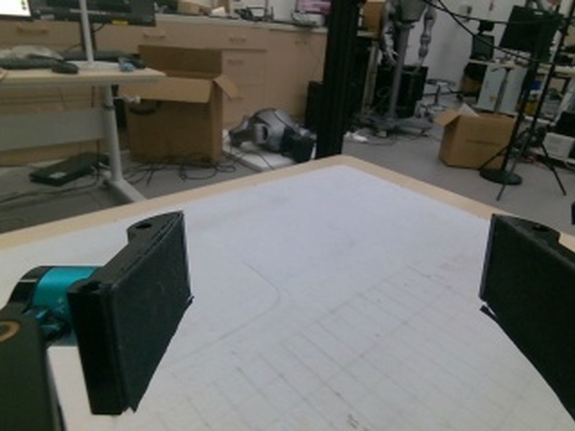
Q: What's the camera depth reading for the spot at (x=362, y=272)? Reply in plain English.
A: Roughly 0.394 metres from the viewpoint.
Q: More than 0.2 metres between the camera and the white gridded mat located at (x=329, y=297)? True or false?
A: True.
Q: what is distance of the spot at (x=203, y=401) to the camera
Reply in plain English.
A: Estimated at 0.250 metres.
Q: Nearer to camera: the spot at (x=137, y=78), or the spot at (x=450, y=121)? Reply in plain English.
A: That's the spot at (x=137, y=78).
